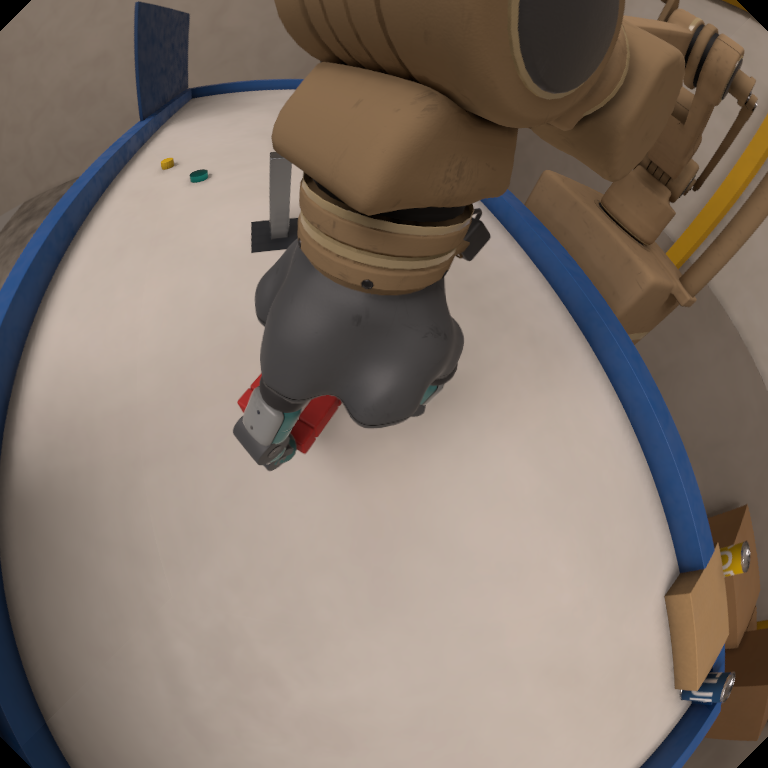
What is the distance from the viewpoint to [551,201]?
0.536 metres

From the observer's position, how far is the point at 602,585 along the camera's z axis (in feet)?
0.844

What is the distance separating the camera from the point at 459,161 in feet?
0.200

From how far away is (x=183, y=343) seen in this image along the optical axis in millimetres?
298

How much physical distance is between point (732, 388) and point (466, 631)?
214.1cm

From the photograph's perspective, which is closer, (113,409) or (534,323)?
(113,409)

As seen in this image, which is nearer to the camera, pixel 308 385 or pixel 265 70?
pixel 308 385

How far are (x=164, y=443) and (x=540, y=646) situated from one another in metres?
0.429

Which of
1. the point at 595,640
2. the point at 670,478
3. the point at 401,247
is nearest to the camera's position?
the point at 401,247

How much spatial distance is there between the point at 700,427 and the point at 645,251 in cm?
177.5

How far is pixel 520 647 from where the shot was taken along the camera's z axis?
0.214 m

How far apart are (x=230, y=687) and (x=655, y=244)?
1095mm

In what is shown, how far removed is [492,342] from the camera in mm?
396

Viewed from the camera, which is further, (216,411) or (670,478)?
(670,478)

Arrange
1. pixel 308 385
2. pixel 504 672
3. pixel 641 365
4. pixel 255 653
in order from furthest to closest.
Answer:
pixel 641 365 > pixel 504 672 > pixel 255 653 > pixel 308 385

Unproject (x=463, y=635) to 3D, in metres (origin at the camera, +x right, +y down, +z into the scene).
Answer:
(0.073, 0.230, 0.216)

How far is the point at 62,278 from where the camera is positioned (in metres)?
0.295

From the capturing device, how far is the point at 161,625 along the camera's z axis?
163mm

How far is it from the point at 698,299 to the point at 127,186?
259.0 centimetres

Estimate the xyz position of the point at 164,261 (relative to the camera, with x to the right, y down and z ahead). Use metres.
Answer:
(-0.314, -0.175, 0.349)

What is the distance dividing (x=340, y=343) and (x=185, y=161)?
801 mm

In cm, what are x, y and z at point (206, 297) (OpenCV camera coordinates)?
(-21.8, -10.6, 33.4)

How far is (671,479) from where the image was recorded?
0.317 metres
